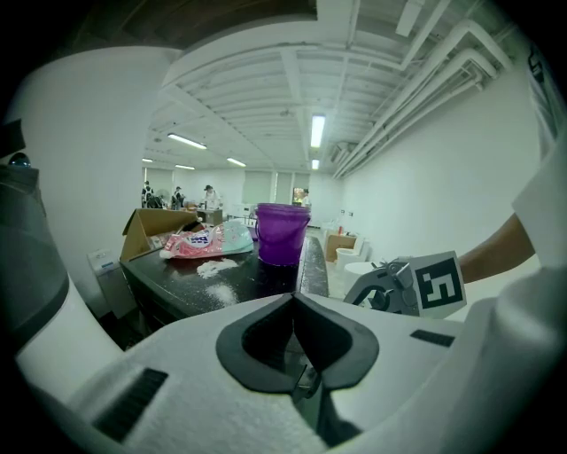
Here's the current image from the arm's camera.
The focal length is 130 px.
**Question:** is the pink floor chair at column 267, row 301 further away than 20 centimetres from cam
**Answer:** not in frame

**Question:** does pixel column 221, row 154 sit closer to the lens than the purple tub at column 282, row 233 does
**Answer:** no

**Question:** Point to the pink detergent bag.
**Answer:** column 205, row 241

